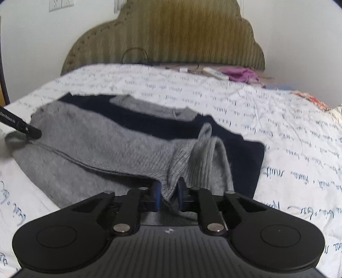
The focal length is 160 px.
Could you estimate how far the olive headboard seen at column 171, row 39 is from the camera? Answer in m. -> Its depth is about 0.983 m.
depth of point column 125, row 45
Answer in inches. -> 34.5 in, roughly.
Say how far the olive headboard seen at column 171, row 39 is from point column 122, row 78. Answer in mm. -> roughly 719 mm
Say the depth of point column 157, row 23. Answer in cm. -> Estimated at 87.3 cm.
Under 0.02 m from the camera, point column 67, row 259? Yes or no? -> no
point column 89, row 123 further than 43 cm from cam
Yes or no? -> no
